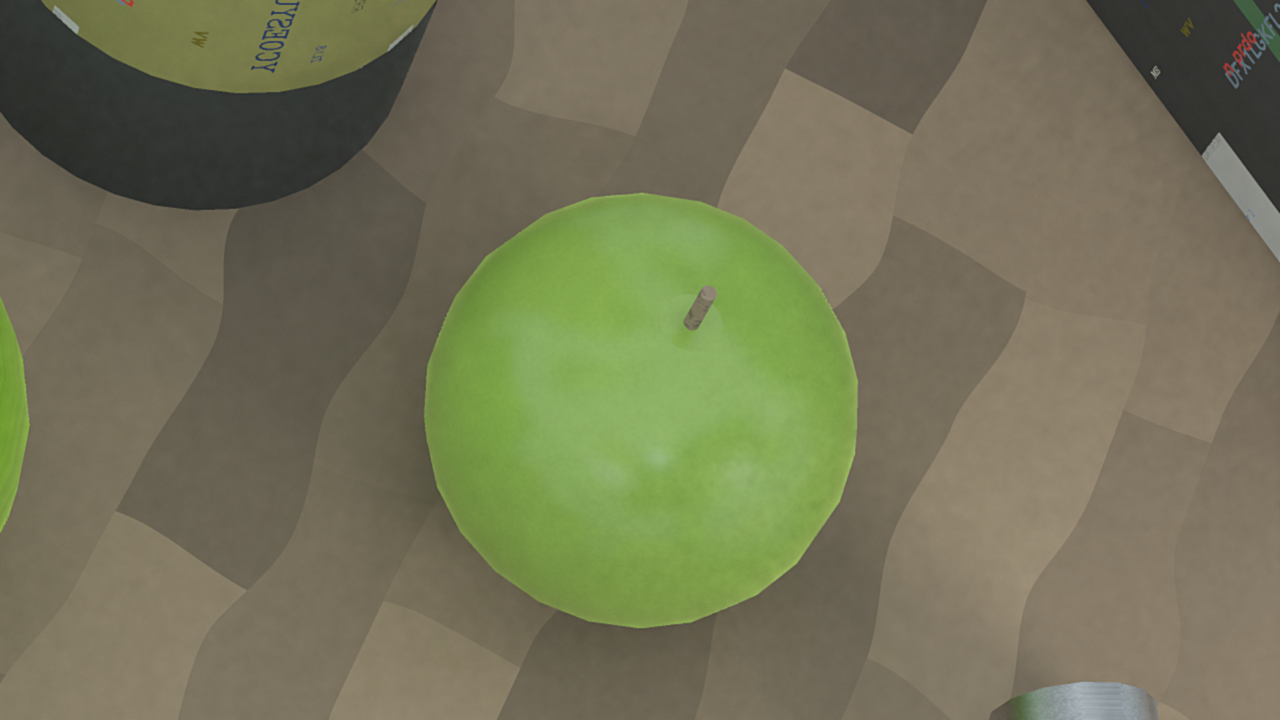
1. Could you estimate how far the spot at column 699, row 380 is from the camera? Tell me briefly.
727 mm.
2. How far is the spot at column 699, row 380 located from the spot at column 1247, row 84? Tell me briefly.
Around 139 mm.
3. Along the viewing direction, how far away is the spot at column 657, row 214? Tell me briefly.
743 mm.
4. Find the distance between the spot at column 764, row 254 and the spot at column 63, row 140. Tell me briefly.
Around 118 mm.
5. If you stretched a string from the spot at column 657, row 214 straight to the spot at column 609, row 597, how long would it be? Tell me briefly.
Somewhere around 59 mm.
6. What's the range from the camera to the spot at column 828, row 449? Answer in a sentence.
It's 740 mm away.
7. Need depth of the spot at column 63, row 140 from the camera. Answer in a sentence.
It's about 778 mm away.
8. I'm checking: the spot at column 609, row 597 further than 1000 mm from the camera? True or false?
false
